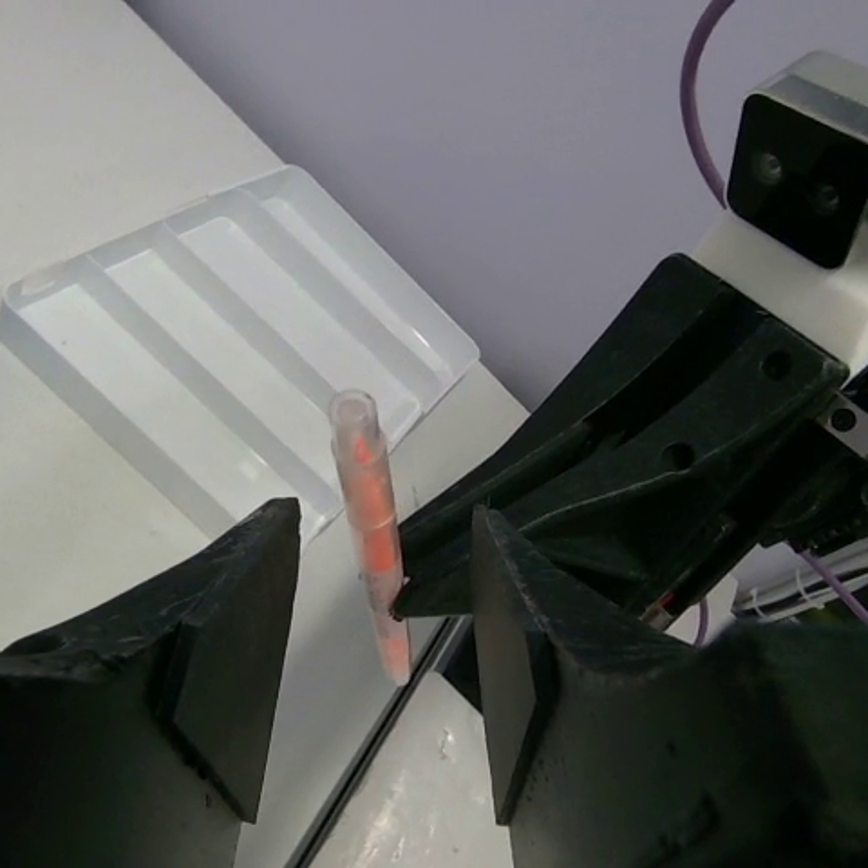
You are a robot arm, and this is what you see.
side shift to align with the orange pen (centimeters; use signs: + is right)	-0.3
